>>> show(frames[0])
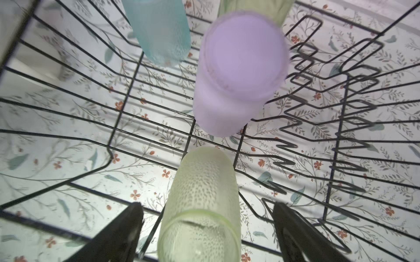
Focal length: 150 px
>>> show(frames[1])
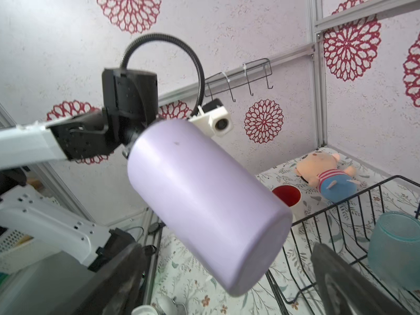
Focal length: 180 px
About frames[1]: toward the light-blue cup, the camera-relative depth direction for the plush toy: closer
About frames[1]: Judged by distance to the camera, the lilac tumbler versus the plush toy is closer.
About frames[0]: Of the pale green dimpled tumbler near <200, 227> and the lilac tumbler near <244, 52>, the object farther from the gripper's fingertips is the lilac tumbler.
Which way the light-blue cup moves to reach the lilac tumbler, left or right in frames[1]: left.
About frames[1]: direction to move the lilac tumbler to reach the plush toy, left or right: right
